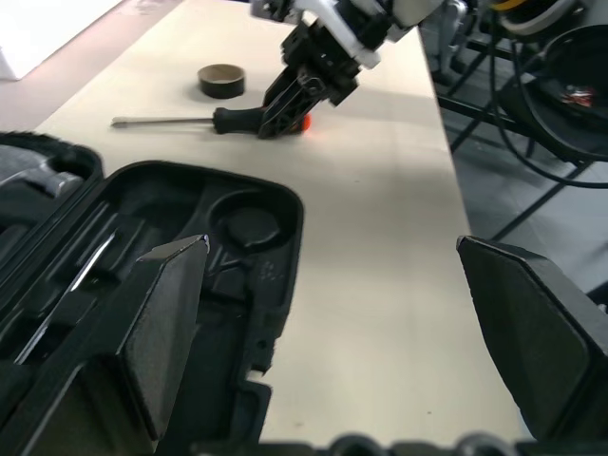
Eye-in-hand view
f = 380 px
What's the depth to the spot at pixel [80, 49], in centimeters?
44.2
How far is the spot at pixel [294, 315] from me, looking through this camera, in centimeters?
21.5
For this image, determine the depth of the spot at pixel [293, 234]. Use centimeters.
23.1
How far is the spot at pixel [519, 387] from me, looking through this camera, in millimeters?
76
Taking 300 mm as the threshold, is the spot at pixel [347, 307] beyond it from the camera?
No.
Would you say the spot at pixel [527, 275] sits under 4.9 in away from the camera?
Yes.
